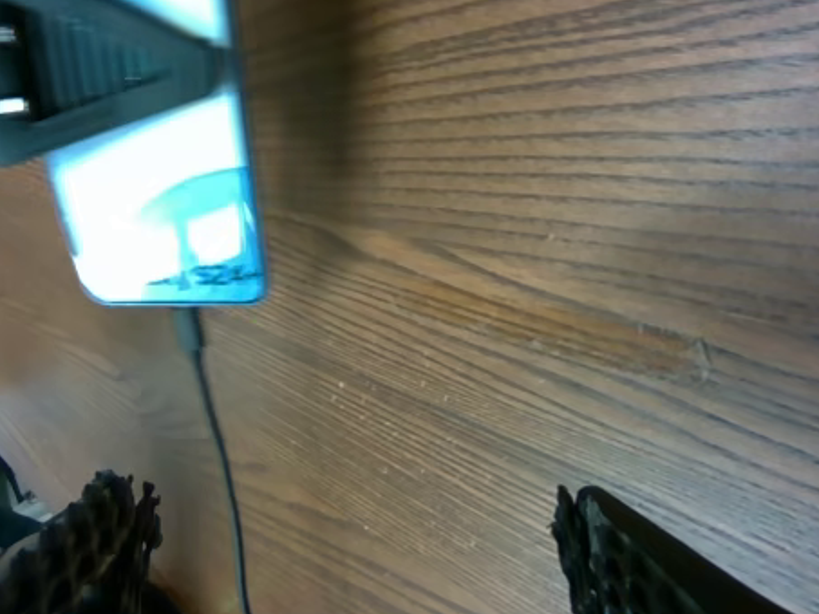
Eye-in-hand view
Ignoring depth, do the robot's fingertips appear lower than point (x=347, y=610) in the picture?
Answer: No
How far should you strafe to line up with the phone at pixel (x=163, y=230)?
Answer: Left 3.0 inches
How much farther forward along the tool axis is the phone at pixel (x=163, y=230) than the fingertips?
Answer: 5.2 inches
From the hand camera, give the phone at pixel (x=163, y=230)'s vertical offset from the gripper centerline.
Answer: Up 0.2 inches
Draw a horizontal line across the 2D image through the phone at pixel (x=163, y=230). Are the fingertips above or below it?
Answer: Below
